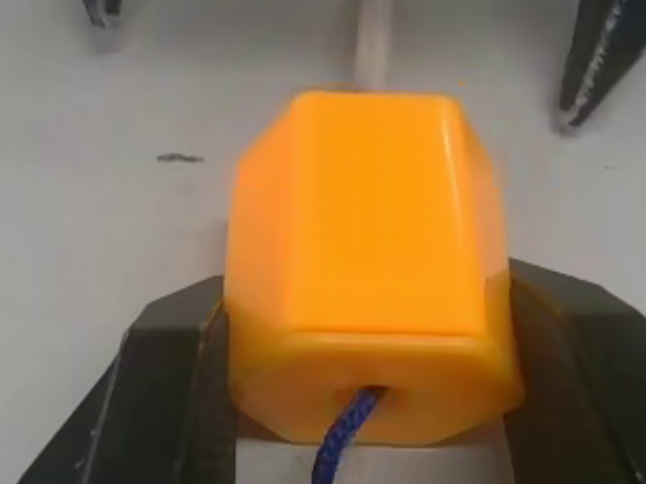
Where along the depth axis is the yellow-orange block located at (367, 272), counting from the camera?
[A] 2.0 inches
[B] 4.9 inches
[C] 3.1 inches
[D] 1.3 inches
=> C
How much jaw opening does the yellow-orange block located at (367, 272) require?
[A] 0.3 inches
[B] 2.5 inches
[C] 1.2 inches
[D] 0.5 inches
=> C
